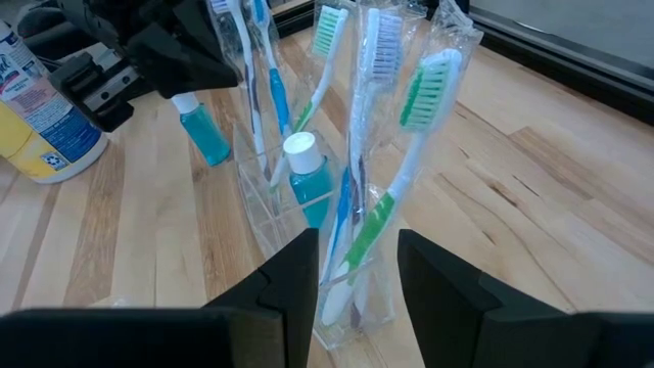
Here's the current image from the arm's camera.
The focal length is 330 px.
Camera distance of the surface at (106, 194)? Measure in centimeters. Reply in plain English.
40.0 cm or so.
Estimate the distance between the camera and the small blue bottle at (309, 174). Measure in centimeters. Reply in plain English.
I'd say 23.3 cm.
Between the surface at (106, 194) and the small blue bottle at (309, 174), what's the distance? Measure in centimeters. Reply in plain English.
Somewhere around 30.6 cm.
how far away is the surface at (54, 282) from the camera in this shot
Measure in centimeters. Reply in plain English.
32.2 cm.
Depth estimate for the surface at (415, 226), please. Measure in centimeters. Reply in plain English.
Approximately 27.4 cm.
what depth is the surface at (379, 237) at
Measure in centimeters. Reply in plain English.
The depth is 17.2 cm.
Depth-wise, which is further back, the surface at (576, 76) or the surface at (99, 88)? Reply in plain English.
The surface at (576, 76) is further.
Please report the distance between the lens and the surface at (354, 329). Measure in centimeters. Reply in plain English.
I'd say 22.5 cm.
